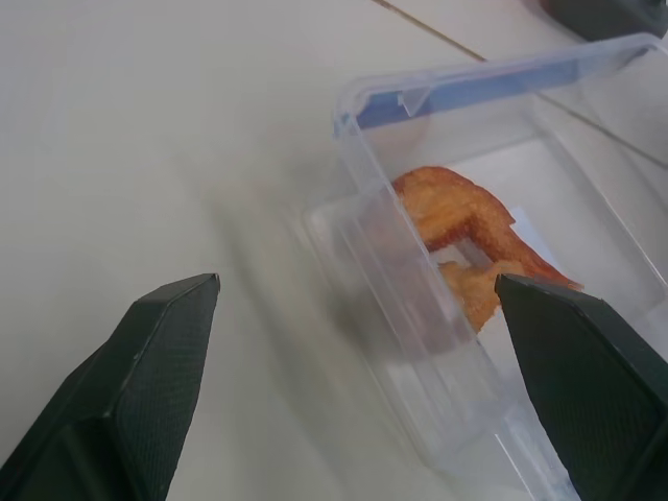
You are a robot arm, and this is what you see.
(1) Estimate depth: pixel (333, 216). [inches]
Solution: 6.7 inches
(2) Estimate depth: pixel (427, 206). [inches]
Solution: 6.6 inches
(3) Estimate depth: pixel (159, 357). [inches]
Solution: 2.6 inches
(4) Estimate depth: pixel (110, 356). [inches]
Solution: 2.4 inches
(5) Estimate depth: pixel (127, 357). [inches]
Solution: 2.4 inches
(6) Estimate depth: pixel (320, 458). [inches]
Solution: 5.3 inches
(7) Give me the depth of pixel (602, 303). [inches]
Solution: 2.9 inches
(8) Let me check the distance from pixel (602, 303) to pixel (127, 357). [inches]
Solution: 3.2 inches
